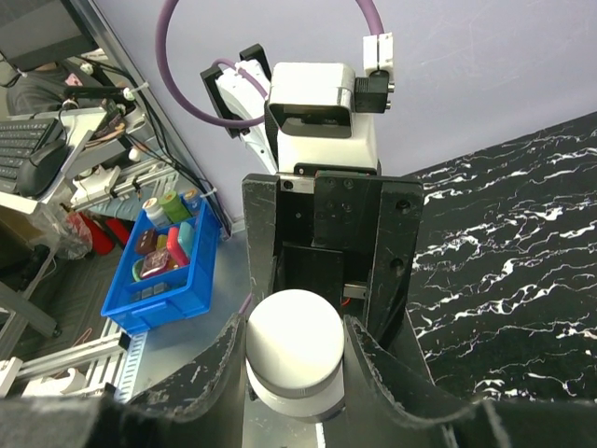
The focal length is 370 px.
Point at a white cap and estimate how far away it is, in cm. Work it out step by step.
Pixel: (294, 350)
Edges: (295, 289), (295, 398)
Apparent span = 398 - 289 = 109 px
True span ≈ 3.7 cm
Depth = focal length * true span / apparent span = 370 * 3.7 / 109 = 12.6 cm
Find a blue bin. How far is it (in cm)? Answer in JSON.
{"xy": [163, 266], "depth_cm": 70.6}
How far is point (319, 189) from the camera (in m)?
0.213
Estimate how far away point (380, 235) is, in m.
0.198
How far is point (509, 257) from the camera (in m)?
0.553
